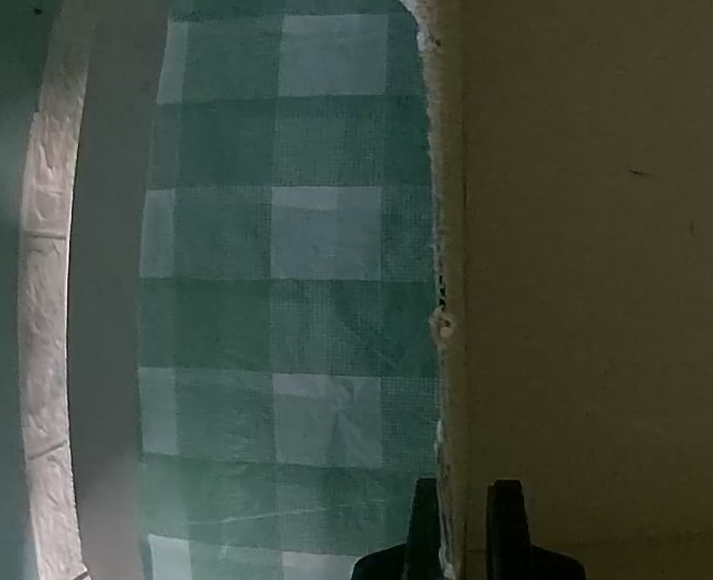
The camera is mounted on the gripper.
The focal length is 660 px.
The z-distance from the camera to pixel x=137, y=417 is 22cm.
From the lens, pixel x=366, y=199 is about 20cm away.
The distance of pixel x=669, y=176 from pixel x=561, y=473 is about 10cm.
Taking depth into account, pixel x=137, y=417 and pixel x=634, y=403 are 16cm apart.
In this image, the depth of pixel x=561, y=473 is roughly 19cm.
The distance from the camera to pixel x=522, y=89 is 19cm.
